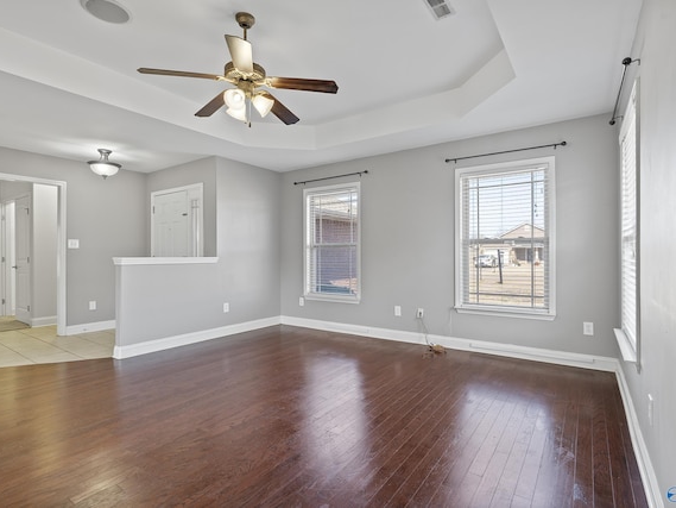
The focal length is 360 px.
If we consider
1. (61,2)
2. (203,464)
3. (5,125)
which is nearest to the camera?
(203,464)

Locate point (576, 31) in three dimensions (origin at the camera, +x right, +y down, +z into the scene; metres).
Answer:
(1.56, -1.45, 2.35)

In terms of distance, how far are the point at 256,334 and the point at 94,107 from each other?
3374mm

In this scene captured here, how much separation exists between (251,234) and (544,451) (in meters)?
4.66

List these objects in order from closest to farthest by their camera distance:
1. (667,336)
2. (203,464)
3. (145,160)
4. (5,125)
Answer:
(667,336), (203,464), (5,125), (145,160)

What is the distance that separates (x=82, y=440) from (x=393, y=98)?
4002 mm

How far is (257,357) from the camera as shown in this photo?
4.20 metres

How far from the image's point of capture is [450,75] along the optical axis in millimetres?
3464

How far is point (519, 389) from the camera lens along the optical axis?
3115mm

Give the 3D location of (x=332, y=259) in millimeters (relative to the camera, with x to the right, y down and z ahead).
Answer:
(-89, 93, 5656)

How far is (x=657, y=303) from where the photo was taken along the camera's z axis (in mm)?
1631

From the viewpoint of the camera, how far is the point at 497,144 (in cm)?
417

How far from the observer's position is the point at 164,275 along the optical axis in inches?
184

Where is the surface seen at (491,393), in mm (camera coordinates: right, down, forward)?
(1294, 1172, 3047)

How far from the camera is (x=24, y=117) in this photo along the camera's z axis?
12.0ft

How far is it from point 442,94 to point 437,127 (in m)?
0.34

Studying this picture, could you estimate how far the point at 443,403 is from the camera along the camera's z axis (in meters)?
2.85

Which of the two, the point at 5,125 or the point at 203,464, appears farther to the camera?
the point at 5,125

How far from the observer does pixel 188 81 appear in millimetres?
3530

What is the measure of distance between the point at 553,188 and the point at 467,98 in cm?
132

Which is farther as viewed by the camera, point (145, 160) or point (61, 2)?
point (145, 160)

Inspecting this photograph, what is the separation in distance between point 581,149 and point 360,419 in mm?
3410

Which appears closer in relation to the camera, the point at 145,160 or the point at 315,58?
the point at 315,58
